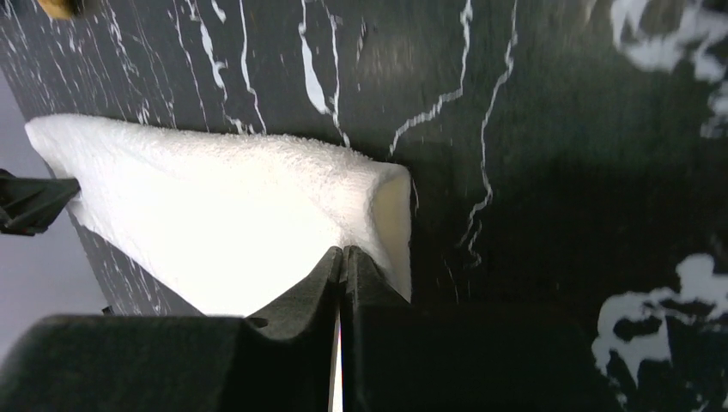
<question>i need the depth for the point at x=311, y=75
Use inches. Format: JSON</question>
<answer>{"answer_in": 5.4}</answer>
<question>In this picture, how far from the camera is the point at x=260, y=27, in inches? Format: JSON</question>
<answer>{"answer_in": 5.8}</answer>
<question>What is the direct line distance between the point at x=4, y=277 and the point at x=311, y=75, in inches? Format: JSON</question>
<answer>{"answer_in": 32.6}</answer>
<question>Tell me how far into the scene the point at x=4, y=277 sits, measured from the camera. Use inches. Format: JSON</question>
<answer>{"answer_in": 25.8}</answer>
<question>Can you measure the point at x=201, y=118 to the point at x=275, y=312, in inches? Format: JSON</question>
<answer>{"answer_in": 6.4}</answer>
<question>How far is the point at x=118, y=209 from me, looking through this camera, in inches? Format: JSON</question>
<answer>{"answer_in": 15.3}</answer>
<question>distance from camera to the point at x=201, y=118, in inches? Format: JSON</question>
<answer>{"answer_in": 8.1}</answer>
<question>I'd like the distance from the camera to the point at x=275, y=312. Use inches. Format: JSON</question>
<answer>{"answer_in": 3.1}</answer>
